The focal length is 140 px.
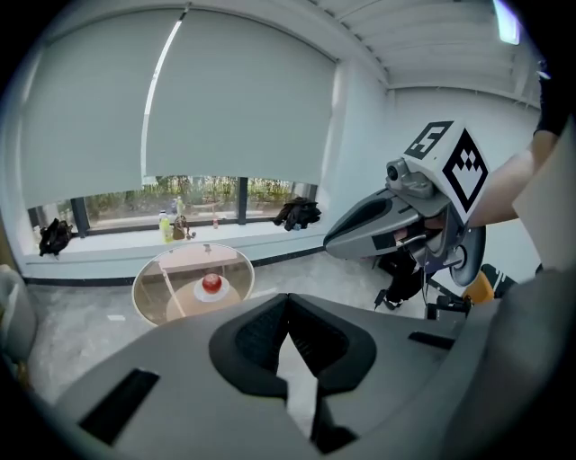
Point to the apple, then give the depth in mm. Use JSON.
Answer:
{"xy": [211, 282], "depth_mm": 503}

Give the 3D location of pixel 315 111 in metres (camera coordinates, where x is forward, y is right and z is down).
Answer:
(1.328, 0.319, -1.431)

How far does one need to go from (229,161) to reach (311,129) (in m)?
1.040

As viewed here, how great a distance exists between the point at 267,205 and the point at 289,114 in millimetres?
1100

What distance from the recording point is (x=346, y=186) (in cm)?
175.1

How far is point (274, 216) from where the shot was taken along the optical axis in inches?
67.72

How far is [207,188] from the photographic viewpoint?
4.199ft

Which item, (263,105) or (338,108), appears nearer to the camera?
(263,105)

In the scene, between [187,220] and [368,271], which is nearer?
[187,220]

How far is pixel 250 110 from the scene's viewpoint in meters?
1.021

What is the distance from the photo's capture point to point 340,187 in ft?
5.542

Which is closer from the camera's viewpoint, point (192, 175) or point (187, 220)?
point (192, 175)

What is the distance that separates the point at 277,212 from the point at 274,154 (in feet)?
2.479

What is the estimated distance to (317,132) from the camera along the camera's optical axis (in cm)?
146.2

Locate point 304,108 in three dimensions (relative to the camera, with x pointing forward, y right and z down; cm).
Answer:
(125.0, 17.9, -139.9)

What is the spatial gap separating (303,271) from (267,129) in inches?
62.81

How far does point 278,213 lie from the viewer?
180.8cm

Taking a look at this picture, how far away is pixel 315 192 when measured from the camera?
189.9 cm
